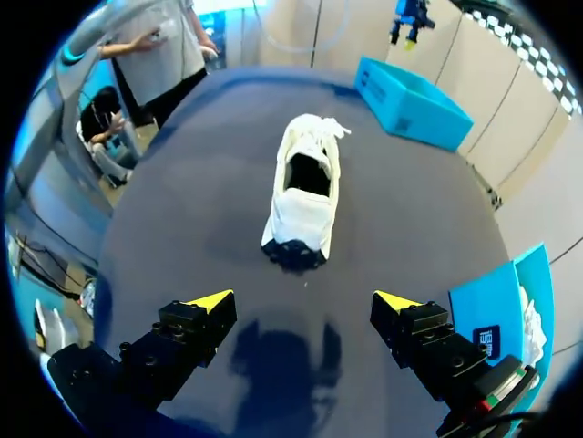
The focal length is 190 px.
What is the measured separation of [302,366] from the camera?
189 millimetres

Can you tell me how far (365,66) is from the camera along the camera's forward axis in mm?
474

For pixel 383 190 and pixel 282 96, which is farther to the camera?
pixel 282 96

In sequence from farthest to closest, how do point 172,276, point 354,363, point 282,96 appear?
point 282,96
point 172,276
point 354,363

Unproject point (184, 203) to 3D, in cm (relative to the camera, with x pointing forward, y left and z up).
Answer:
(28.1, 20.5, 3.7)

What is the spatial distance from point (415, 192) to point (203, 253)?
404 mm

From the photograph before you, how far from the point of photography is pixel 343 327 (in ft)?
0.715

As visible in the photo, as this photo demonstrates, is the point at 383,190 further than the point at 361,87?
No

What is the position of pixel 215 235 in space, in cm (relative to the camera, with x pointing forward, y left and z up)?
(26.0, 13.1, -1.7)

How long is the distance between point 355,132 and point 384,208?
22.3 cm

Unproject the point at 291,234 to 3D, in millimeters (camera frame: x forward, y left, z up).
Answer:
(184, 13, -10)

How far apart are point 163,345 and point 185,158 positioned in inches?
15.40

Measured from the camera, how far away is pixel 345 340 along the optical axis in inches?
8.22

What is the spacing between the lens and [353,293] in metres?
0.241

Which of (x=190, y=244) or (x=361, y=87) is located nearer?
(x=190, y=244)

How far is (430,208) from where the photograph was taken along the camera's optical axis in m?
0.332

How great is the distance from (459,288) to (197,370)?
414 millimetres

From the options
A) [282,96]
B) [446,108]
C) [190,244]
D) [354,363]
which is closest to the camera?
[354,363]

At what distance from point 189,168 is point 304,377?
400 millimetres

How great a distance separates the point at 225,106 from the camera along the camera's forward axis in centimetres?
44.4

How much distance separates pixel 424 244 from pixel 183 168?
1.563 feet

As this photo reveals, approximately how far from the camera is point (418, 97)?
12.92 inches

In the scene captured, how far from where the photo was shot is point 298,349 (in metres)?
0.199
